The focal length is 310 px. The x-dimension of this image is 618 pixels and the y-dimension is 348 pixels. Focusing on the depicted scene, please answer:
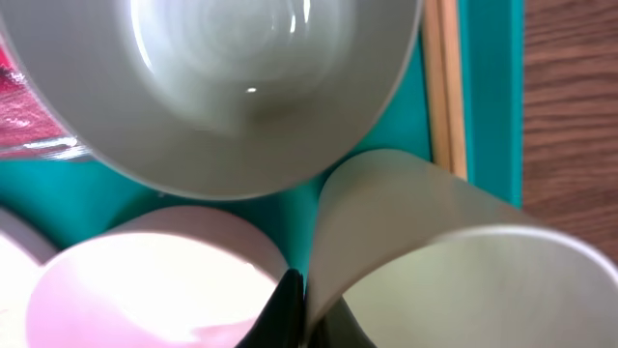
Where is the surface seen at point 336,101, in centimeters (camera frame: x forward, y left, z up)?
(12.3, -1.2, 2.8)

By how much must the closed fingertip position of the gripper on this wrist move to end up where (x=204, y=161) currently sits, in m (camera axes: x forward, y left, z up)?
(0.021, 0.037, 0.039)

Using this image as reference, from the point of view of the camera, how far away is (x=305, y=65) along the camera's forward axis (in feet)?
0.437

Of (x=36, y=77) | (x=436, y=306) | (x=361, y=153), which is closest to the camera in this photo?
(x=36, y=77)

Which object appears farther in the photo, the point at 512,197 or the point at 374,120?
the point at 512,197

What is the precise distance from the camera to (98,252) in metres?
0.125

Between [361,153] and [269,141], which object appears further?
[361,153]

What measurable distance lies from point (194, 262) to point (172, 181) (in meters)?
0.078

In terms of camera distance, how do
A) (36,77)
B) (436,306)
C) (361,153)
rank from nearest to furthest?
(36,77)
(436,306)
(361,153)

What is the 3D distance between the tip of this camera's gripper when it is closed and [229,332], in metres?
0.113

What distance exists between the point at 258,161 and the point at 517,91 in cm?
10.8

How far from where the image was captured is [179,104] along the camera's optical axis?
0.132 m

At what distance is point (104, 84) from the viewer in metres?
0.110

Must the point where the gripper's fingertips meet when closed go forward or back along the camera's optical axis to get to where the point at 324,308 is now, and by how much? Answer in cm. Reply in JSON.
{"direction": "back", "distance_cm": 2.8}

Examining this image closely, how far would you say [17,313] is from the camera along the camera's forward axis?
0.173 meters

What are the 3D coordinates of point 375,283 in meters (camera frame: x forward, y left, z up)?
(0.133, -0.029, -0.047)

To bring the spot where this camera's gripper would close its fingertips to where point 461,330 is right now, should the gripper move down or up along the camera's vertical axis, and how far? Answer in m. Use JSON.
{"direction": "down", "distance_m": 0.025}

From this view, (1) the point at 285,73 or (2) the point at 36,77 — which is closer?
(2) the point at 36,77

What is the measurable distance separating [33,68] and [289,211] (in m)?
0.112

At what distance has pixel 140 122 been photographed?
115 mm

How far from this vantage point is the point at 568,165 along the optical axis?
15.4cm

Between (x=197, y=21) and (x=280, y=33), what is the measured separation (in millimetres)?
34

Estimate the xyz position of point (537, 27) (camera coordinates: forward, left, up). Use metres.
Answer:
(0.134, -0.100, 0.063)

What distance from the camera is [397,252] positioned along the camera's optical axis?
0.062 meters

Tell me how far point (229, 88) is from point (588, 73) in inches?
6.33

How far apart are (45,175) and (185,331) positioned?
0.112 metres

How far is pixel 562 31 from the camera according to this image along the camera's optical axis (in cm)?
13.4
